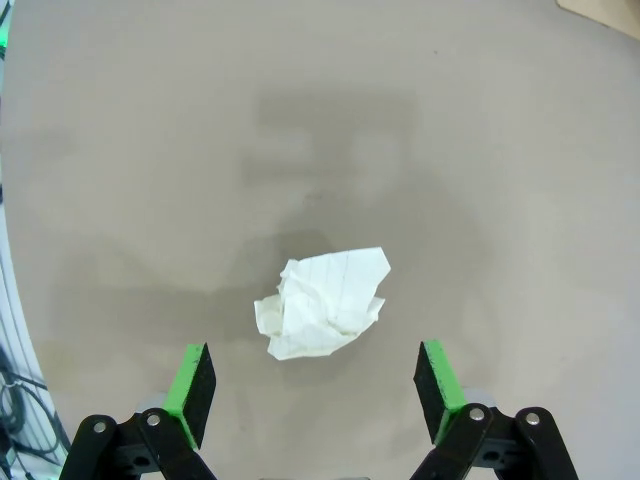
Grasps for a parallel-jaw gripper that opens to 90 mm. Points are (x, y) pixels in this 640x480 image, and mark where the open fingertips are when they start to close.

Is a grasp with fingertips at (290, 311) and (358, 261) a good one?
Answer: No

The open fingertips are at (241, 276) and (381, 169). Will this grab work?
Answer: No

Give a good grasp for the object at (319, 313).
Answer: [[244, 324], [410, 265]]

